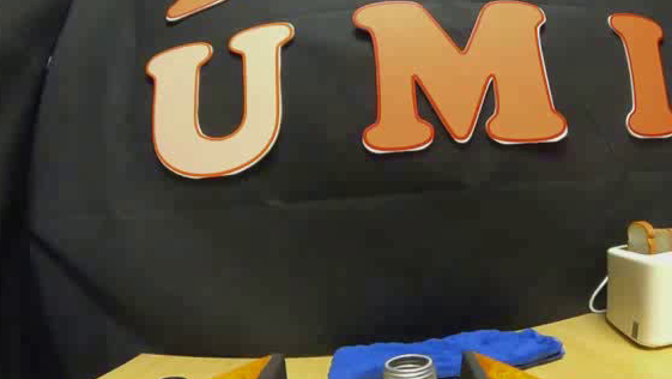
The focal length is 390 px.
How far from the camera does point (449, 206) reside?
2.036 feet

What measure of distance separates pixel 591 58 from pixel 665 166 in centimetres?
29.5

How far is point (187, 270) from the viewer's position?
655mm

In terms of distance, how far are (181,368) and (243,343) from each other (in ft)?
0.442

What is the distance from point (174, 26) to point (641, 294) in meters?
1.046

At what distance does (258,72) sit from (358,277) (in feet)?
1.483

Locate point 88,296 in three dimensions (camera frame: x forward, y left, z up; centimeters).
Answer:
(67.0, 53.9, -25.4)

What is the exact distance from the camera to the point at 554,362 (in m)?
0.451

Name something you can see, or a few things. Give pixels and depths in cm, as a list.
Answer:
- blue cloth [445, 358]: 48.3 cm
- white toaster [658, 290]: 38.6 cm

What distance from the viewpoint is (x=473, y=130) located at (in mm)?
614

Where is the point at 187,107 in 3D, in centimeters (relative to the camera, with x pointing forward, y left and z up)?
(67.8, 28.5, 17.7)

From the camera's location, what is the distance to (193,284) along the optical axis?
654 millimetres

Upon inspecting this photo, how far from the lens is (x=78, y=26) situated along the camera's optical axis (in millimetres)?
759

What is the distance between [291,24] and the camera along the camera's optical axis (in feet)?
2.206

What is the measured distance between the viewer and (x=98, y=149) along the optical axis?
0.694 meters
